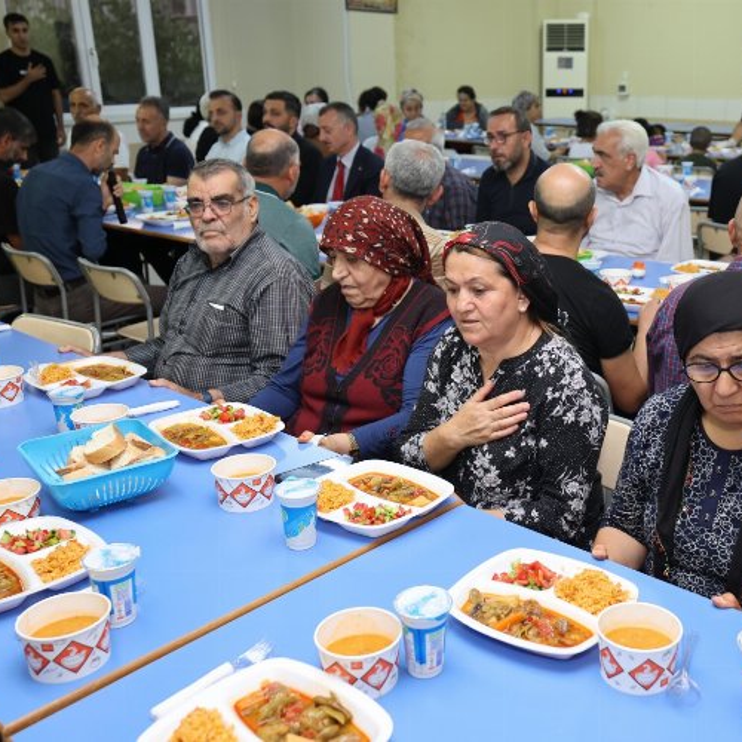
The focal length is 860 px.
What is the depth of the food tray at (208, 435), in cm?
237.0
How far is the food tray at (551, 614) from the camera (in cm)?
162.1
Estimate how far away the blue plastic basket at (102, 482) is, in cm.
200.8
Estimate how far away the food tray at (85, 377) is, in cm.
276.2
